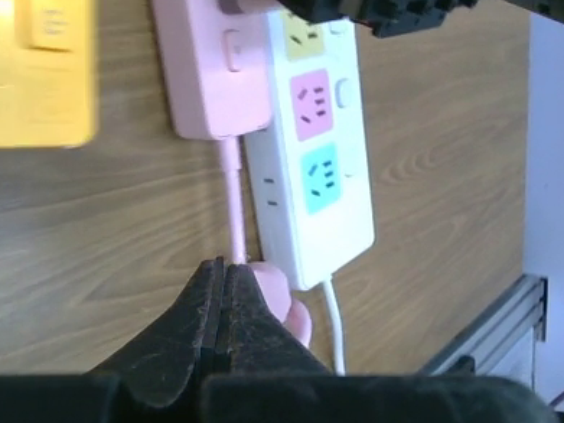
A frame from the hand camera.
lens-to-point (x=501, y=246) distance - 0.641 m
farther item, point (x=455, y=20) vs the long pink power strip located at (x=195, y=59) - point (x=455, y=20)
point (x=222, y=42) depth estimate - 0.255 m
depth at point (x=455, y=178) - 0.527 m
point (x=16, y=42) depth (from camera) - 0.124 m
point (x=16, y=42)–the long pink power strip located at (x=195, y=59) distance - 0.127 m
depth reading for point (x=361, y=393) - 0.034 m
